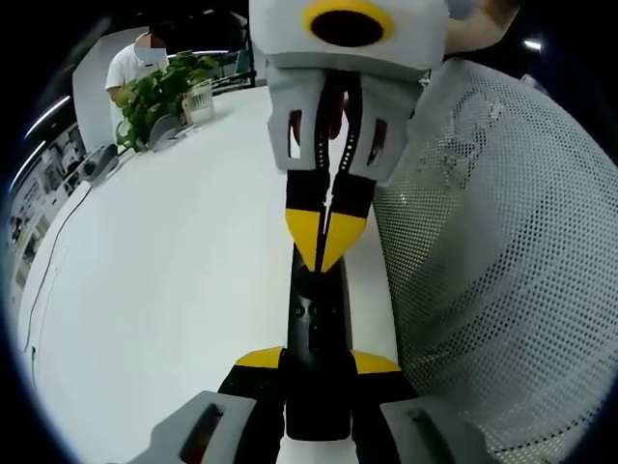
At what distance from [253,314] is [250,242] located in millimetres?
72

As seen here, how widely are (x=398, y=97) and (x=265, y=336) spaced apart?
6.67 inches

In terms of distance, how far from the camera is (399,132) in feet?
0.292

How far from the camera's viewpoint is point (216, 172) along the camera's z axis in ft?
0.873

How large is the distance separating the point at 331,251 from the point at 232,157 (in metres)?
0.277

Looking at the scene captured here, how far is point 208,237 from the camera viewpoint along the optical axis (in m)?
0.186

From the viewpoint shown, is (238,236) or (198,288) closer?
(198,288)

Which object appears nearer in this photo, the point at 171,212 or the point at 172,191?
the point at 171,212

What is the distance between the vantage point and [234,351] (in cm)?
12.3

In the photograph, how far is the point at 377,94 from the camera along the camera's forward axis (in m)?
0.079

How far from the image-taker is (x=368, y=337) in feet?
0.438

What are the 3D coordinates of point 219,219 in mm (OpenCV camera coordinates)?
(-109, -32, 202)

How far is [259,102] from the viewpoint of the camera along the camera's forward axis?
0.615 m

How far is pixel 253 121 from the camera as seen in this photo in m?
0.432

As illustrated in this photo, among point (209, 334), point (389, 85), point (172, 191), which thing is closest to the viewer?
point (389, 85)

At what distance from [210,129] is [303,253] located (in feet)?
1.702

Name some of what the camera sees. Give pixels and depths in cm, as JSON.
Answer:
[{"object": "white table", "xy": [164, 290], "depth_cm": 14.6}]

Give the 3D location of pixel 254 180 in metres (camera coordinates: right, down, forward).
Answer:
(-0.086, -0.091, 0.249)
